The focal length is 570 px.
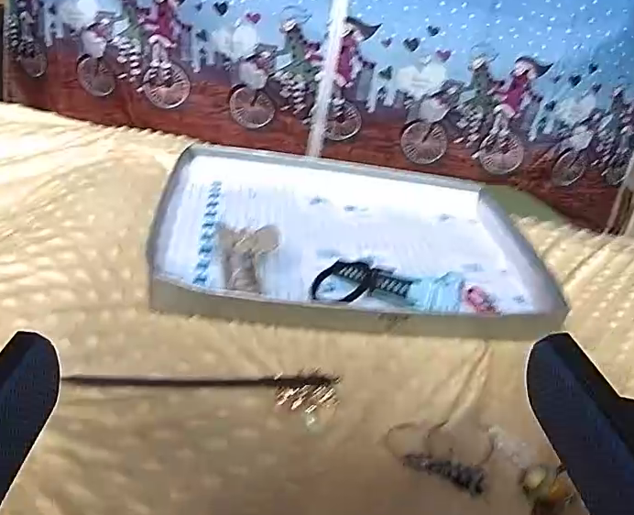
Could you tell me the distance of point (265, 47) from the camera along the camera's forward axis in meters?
1.059

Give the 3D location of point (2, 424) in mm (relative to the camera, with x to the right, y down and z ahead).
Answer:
(-51, 29, 80)

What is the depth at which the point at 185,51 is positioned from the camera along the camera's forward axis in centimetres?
108.6

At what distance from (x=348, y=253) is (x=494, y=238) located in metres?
0.183

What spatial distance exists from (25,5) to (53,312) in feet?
3.513

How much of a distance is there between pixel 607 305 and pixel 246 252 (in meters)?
0.361

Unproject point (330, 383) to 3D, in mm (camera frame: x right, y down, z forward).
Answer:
(9, 86, 379)

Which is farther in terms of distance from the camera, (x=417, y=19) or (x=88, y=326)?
(x=417, y=19)

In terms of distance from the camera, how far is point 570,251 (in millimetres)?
600

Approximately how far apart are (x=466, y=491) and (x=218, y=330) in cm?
20.3

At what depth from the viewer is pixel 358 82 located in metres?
1.082

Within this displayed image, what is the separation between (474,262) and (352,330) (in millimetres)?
188

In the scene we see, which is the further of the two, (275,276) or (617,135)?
(617,135)

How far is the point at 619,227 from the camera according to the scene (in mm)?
1341

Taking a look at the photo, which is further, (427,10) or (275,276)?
(427,10)

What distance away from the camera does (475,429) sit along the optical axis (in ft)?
1.195

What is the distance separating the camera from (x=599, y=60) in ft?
3.429

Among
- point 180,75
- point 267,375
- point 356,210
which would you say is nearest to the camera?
point 267,375

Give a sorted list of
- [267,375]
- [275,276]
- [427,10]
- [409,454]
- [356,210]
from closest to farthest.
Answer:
[409,454] → [267,375] → [275,276] → [356,210] → [427,10]

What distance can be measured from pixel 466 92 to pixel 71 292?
931 millimetres

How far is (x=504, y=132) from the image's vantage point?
3.709 feet

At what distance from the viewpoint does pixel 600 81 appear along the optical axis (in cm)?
107.6

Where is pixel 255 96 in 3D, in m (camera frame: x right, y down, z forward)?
(-0.128, -0.331, 1.128)
